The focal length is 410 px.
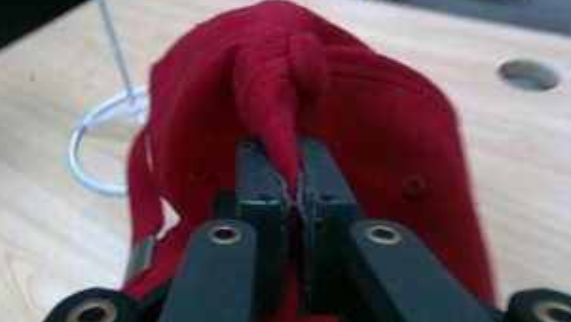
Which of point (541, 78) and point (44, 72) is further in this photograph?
point (44, 72)

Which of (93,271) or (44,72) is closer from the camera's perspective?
(93,271)

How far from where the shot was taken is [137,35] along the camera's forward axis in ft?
1.611

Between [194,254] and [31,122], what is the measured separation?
401 mm

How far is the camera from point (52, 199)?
31.6 centimetres

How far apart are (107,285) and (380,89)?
23.1 centimetres

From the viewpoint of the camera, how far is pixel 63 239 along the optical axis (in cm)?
29.0

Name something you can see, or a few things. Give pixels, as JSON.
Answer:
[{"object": "cap", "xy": [370, 122]}]

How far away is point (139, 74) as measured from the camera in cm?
43.0

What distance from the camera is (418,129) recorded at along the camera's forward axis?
0.404 feet

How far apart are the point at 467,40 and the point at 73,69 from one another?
43.4 centimetres

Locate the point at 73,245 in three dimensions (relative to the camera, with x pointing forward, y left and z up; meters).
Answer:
(0.287, 0.154, -0.061)

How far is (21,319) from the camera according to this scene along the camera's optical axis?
0.250 meters

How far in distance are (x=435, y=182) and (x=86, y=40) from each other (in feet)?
1.608

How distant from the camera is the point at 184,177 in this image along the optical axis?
140mm

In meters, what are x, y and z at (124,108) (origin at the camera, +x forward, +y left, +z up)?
(0.392, 0.160, 0.052)

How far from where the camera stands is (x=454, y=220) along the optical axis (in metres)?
0.134

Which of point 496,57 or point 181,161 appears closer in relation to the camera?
point 181,161
